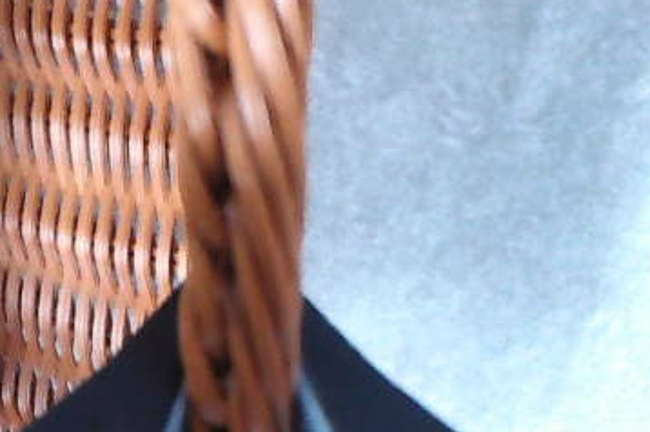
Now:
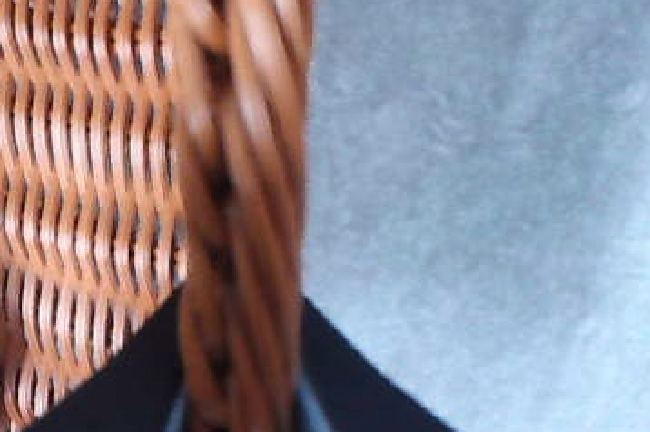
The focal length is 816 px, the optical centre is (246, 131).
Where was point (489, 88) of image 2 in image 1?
[499, 79]
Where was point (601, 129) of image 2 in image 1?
[612, 121]
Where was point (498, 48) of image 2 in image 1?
[508, 39]
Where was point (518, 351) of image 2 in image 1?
[527, 344]
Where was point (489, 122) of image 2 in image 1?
[498, 114]
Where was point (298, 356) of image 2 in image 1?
on the gripper
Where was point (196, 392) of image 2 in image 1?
on the gripper
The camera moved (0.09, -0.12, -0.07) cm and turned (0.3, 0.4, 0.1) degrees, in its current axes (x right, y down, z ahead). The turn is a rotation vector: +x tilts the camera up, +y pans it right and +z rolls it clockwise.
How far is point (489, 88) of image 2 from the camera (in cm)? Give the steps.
Match in image 1: (499, 79)
Lens distortion: small
Corrected for the turn = (499, 79) rotated by (-0.3, -0.4, -0.1) degrees = (493, 83)
Shift in y = 83 − 88 = -5 px, too small to triangulate
Estimated depth ≈ 23.9 cm
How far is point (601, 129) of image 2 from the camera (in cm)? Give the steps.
Match in image 1: (612, 121)
Lens distortion: small
Corrected for the turn = (612, 121) rotated by (-0.3, -0.4, -0.1) degrees = (605, 125)
Shift in x = 605 − 601 = 4 px, too small to triangulate
Estimated depth ≈ 23.3 cm
